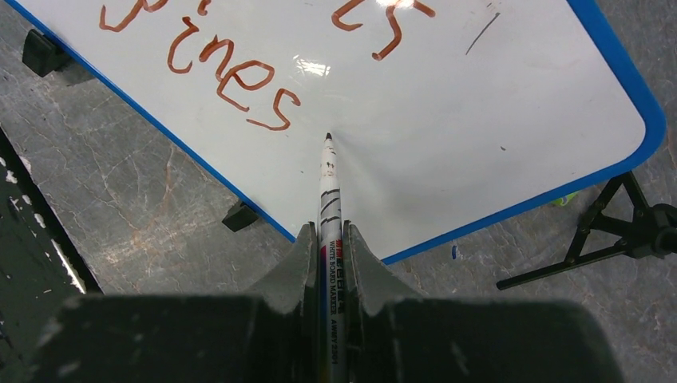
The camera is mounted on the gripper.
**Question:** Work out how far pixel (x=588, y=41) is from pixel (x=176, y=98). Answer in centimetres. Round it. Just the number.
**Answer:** 20

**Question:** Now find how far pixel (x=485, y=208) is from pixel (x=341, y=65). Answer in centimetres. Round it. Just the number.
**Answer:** 11

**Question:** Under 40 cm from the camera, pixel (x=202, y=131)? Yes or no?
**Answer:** Yes

